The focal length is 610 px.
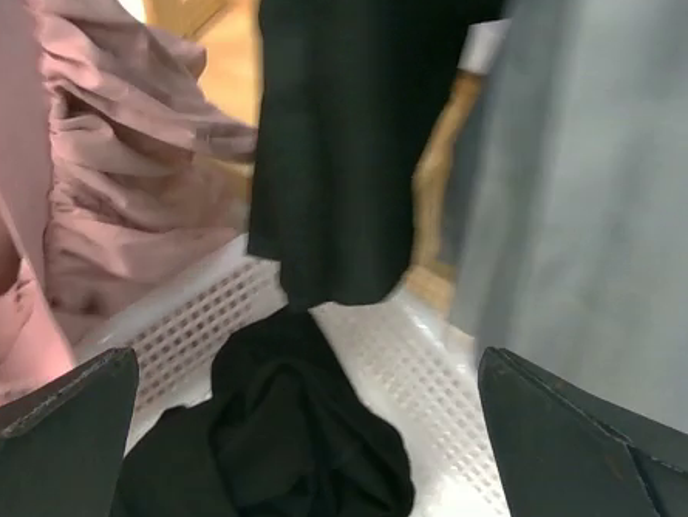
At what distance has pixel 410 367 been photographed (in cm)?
49.5

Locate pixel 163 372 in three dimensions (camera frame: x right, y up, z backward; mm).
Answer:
(-140, -88, -460)

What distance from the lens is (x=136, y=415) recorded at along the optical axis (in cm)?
46.4

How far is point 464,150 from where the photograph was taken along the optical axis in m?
0.309

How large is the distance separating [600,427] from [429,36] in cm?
18.2

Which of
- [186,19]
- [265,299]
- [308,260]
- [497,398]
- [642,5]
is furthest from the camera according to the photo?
[186,19]

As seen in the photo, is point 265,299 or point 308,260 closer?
point 308,260

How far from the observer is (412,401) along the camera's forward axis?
479 millimetres

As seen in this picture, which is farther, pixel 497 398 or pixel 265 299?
pixel 265 299

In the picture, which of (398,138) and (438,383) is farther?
(438,383)

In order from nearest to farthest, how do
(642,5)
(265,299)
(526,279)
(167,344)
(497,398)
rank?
1. (497,398)
2. (642,5)
3. (526,279)
4. (167,344)
5. (265,299)

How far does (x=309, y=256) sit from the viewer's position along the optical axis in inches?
11.02

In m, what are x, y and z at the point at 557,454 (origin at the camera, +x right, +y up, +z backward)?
(0.037, -0.034, -0.104)

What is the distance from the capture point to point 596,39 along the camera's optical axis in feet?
0.599

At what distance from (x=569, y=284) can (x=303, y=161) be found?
114 millimetres

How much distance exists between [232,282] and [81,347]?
11.8 centimetres

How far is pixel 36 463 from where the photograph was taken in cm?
9.2

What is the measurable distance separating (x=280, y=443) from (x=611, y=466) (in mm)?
309

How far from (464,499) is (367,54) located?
0.353 m

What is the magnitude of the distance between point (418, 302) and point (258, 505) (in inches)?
9.45

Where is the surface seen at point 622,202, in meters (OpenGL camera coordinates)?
(0.088, 0.018, -0.196)

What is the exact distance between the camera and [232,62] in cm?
68.9

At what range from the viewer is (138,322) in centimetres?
41.9
